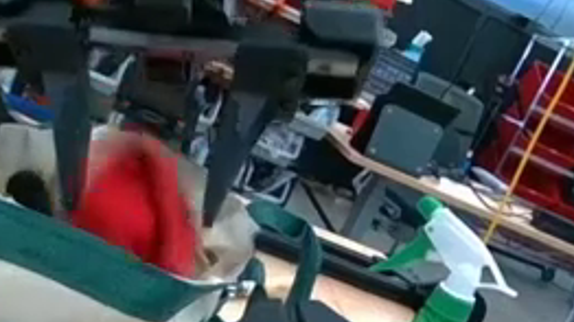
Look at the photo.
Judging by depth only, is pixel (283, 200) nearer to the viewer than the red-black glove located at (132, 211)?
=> Nope
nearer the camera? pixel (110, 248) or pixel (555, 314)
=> pixel (110, 248)
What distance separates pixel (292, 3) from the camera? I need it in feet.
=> 7.7
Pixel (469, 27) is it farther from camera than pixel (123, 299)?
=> Yep
